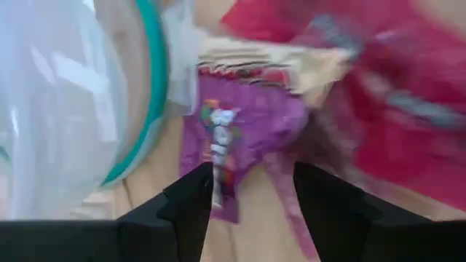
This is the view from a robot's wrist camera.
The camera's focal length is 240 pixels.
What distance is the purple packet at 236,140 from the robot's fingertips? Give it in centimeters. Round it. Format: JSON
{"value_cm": 2}
